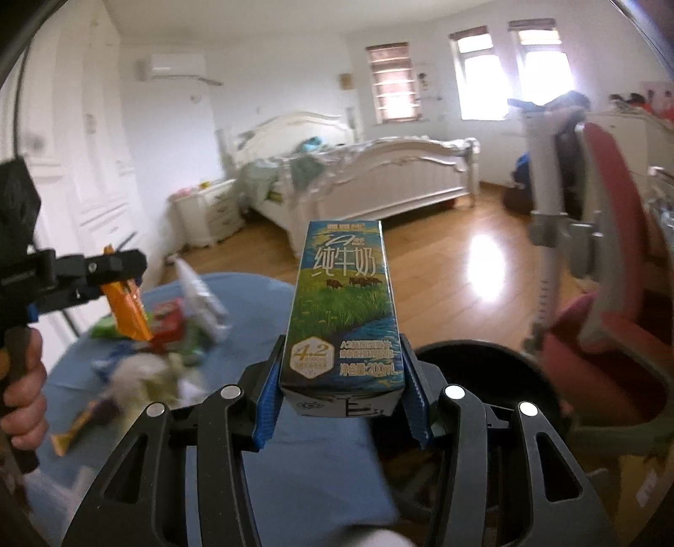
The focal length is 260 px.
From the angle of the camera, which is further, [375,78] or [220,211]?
[375,78]

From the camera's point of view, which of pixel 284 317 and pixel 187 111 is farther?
pixel 187 111

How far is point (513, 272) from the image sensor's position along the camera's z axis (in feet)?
4.147

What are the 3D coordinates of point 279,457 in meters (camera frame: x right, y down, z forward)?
(-0.047, 0.135, 0.162)

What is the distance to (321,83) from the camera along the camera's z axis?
117.34 inches

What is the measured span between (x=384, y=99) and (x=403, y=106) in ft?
1.029

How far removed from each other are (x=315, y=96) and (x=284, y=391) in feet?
13.104

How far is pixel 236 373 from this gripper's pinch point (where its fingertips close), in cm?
17.1

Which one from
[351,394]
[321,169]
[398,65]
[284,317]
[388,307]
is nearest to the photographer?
[351,394]

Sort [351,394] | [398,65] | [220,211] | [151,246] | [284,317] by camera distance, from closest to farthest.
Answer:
[351,394] → [284,317] → [151,246] → [220,211] → [398,65]

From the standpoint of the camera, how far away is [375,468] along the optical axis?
16.4cm

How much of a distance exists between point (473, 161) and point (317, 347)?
2.670m

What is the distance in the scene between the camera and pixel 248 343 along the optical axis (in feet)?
0.927

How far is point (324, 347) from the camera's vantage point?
0.100 m

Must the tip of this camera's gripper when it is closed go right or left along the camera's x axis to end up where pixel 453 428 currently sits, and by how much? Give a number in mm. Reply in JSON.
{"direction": "right", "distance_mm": 32}

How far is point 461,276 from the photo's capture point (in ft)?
4.327

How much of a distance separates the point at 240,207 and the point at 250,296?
2763 millimetres

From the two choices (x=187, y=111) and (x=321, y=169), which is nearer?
(x=321, y=169)

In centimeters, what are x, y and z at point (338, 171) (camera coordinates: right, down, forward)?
(-1.0, -66.4, 149.2)

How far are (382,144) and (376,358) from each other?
1.807m

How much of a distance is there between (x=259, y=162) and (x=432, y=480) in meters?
3.187

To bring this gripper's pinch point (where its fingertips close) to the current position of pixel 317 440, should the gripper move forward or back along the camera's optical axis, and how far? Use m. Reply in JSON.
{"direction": "forward", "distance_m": 0.043}

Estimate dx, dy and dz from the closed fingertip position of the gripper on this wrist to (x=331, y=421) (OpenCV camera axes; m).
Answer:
(-0.008, 0.076, 0.056)

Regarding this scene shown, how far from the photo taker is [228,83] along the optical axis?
2.414 metres

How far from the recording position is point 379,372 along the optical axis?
0.092 meters

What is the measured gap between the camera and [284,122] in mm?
2978

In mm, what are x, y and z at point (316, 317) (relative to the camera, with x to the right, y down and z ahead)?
(-10, 16, 111)
